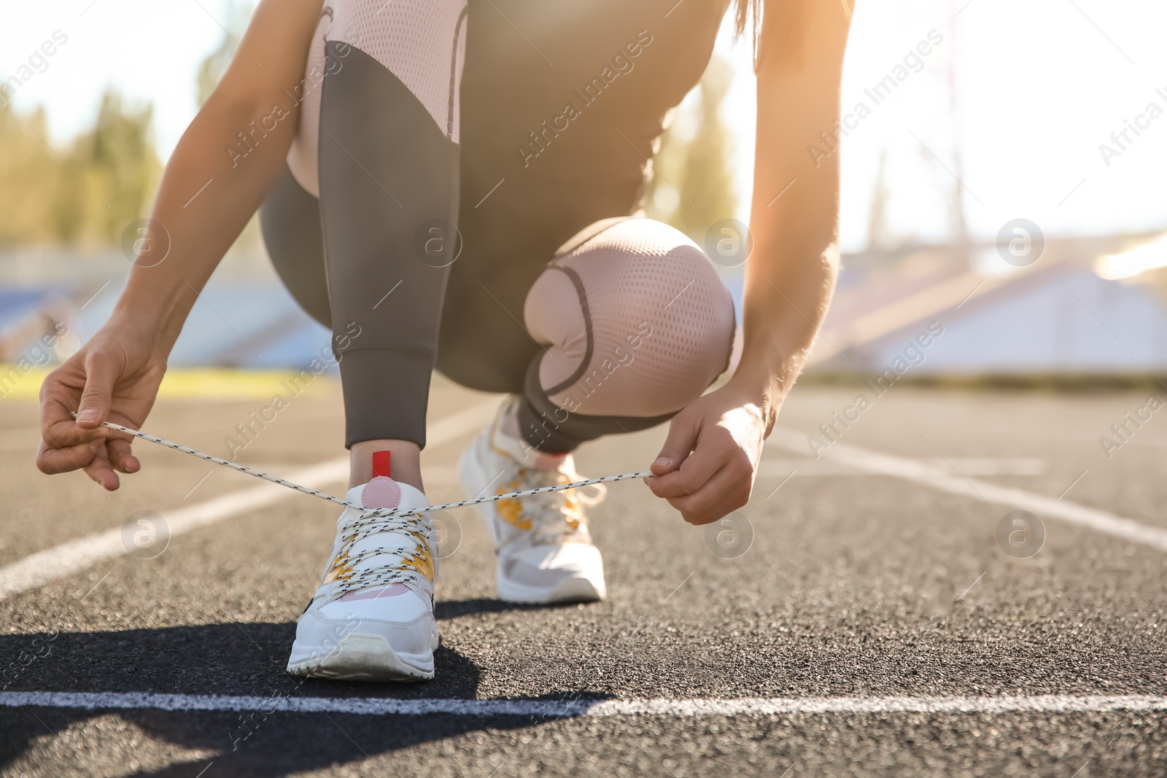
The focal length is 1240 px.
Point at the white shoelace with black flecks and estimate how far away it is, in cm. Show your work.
Location: (362, 507)
Edges: (73, 414), (647, 475)
Apparent size = sqrt((647 - 73)^2 + (475 - 414)^2) = 577 px
Actual size: about 41.0 cm
Depth = focal length * actual size / apparent size = 1240 * 41.0 / 577 = 88.1 cm
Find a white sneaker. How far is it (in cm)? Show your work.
Location: (373, 594)
Edges: (353, 678), (402, 484)
Apparent size = sqrt((402 - 353)^2 + (678 - 484)^2) = 200 px
Actual size: about 13.7 cm
Depth = focal length * actual size / apparent size = 1240 * 13.7 / 200 = 84.9 cm
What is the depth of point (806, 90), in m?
1.000
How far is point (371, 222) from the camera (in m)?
0.919
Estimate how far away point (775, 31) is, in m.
1.002
